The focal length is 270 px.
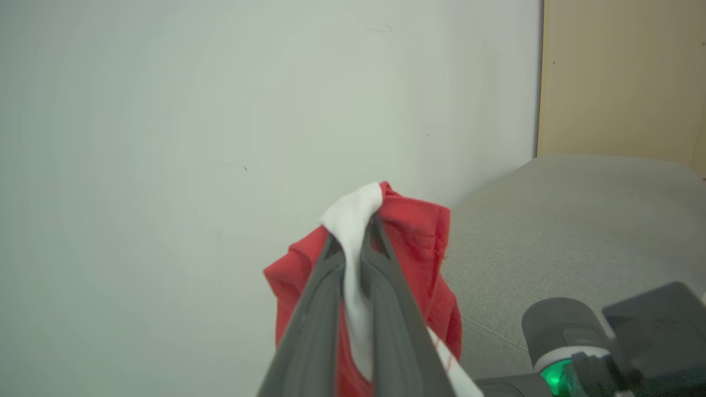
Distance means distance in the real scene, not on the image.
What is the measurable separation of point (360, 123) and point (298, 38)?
0.238 metres

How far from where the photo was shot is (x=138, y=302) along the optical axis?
446 mm

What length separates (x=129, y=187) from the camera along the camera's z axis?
0.414m

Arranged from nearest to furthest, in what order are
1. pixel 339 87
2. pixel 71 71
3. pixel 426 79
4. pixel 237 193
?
pixel 71 71
pixel 237 193
pixel 339 87
pixel 426 79

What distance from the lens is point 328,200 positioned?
671 mm

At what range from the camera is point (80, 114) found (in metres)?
0.359

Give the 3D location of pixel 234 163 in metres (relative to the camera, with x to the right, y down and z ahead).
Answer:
(-0.231, -0.088, 0.512)

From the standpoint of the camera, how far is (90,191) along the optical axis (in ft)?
1.254

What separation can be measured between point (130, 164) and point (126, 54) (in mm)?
164

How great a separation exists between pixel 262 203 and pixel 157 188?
0.186 meters

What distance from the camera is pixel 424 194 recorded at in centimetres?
90.7

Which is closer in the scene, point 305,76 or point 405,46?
point 305,76

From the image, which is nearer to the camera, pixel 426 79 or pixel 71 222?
pixel 71 222

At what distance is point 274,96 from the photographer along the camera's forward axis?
539mm

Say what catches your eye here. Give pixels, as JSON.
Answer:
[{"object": "beige panel", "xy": [623, 77]}]

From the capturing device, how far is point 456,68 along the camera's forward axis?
35.88 inches

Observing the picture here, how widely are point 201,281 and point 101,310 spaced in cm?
15.4

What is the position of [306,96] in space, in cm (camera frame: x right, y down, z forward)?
(-10.5, -24.7, 58.3)
